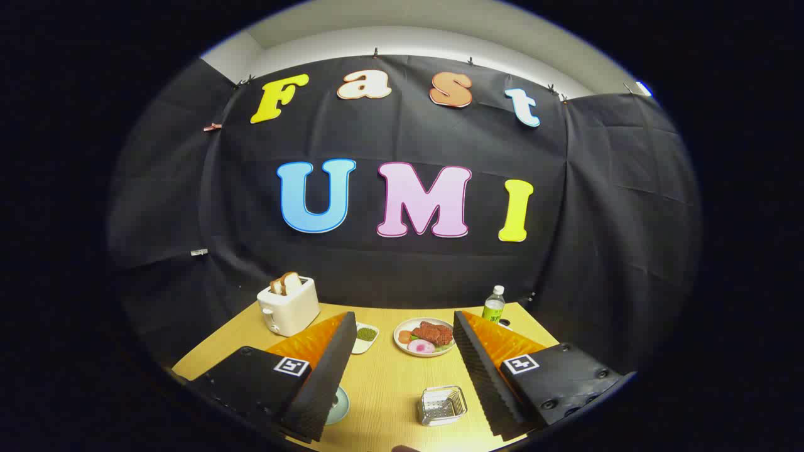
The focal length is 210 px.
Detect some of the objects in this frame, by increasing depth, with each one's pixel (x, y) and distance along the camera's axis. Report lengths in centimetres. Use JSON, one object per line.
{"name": "white toaster", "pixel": [285, 316], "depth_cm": 49.3}
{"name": "plastic bottle", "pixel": [494, 306], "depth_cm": 53.2}
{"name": "plate of food", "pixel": [424, 337], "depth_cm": 55.6}
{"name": "bread slice", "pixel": [291, 281], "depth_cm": 59.3}
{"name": "blue letter U", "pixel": [293, 175], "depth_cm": 71.6}
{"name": "pink letter M", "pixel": [404, 188], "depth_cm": 76.3}
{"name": "yellow letter I", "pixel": [519, 191], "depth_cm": 80.8}

